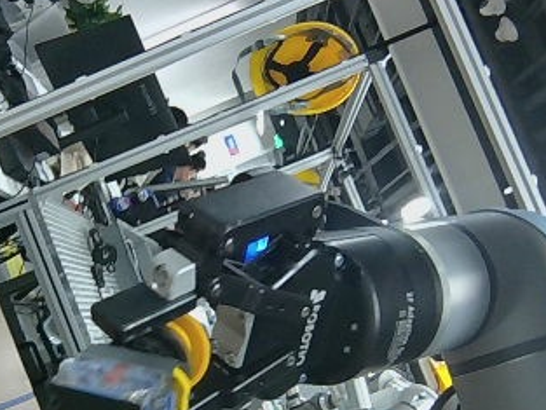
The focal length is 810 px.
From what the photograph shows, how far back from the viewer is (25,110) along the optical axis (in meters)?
1.45

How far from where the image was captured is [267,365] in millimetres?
418

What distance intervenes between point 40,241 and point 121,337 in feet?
5.78

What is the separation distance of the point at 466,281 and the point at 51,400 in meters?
0.25

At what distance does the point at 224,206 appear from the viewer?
0.44 m

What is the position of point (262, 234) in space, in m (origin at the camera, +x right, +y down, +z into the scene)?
(-0.006, 0.016, 0.434)

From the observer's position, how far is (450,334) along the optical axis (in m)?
0.49

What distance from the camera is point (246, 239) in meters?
0.43

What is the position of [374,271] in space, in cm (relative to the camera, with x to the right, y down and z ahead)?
(5.7, 3.8, 46.2)

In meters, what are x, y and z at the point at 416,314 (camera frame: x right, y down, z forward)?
(0.082, 0.064, 0.471)

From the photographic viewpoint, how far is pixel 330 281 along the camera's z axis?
44.5cm

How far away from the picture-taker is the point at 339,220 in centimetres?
52.6

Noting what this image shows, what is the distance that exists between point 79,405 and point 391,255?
20.1 cm

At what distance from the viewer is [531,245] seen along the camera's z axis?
1.716 ft

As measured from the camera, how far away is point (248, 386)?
0.41m
